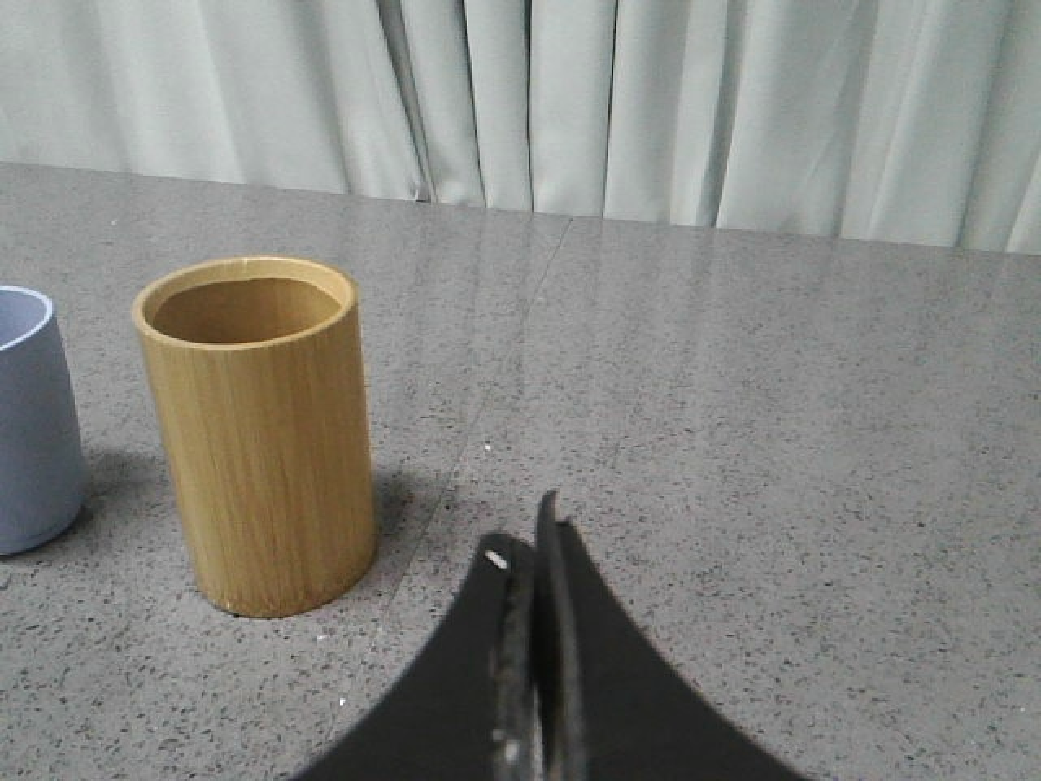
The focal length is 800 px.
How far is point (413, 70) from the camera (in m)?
0.751
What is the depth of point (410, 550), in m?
0.373
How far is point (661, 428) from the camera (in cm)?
46.6
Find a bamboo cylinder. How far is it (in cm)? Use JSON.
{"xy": [248, 462], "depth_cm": 29.9}
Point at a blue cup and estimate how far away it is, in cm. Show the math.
Position in the image: (41, 454)
Edges: (43, 295), (43, 542)
Span in pixels = 542 − 295 = 247 px
Physical span ≈ 11.2 cm
Distance from the camera = focal length × physical span ÷ span in pixels = 800 × 11.2 ÷ 247 = 36.3 cm
